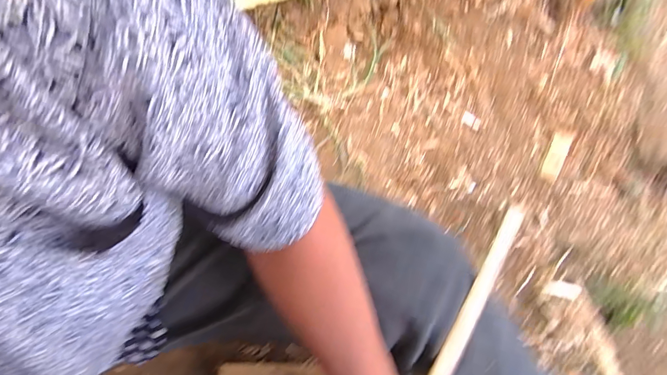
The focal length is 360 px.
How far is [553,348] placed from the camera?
601 millimetres

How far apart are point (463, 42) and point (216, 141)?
0.592 meters

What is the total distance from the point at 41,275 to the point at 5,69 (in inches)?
5.86

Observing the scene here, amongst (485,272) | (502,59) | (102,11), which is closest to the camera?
(102,11)

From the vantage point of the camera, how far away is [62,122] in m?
0.139

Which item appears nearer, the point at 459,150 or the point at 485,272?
the point at 485,272

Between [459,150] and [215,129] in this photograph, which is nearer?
[215,129]

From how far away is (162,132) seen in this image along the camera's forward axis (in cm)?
16.9

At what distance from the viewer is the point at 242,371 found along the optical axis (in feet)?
1.584

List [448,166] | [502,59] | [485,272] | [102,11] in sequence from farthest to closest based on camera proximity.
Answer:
1. [502,59]
2. [448,166]
3. [485,272]
4. [102,11]

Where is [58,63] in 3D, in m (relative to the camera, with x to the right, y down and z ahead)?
(-0.099, -0.045, 0.130)

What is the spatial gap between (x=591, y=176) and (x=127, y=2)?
2.687ft

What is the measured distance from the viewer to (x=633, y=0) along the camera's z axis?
2.568 feet

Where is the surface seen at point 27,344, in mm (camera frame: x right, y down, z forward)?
(-181, 92, 212)

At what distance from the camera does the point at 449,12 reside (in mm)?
648

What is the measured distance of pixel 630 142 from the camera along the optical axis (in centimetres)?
70.9

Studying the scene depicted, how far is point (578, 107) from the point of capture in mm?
712

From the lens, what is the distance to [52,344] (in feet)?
0.764

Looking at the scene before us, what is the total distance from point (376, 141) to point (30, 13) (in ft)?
1.595

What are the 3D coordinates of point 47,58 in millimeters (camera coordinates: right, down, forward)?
(-101, -45, 127)

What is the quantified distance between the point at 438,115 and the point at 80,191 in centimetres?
54.7

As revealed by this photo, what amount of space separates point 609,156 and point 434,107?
392 mm

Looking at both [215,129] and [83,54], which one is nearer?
[83,54]
